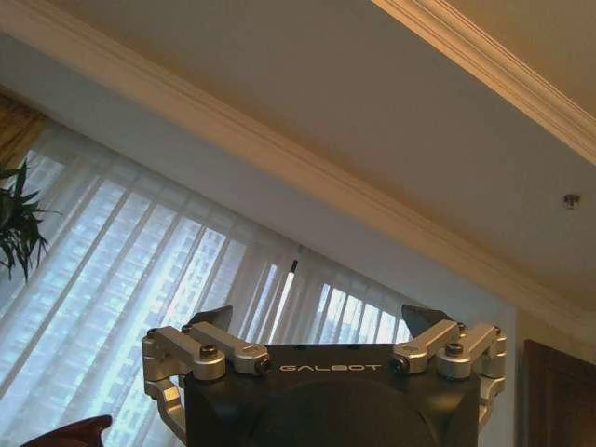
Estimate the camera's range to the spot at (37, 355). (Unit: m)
About 2.050 m.
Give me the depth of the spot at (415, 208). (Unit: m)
Estimated at 2.208 m.
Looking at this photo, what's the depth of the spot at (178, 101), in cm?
191.2 cm or so.
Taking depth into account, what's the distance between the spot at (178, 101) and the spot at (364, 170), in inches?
My estimate is 42.1 in.
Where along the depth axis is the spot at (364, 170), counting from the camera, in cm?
About 207.2 cm from the camera.
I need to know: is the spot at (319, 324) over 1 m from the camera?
yes
